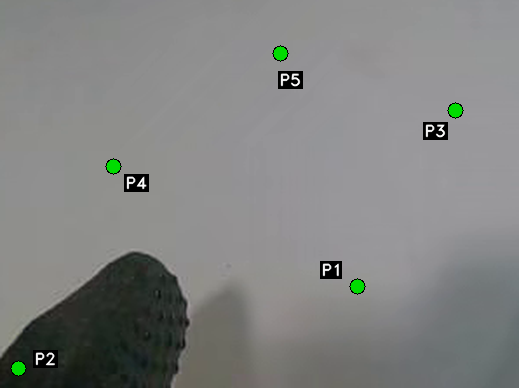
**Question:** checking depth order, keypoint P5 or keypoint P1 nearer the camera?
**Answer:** It looks like keypoint P1 is nearer.

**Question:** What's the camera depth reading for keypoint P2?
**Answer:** I'd estimate 7.1cm.

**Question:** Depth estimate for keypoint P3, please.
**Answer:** I'd say 14.3cm.

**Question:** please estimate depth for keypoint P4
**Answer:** The depth is 17.0cm.

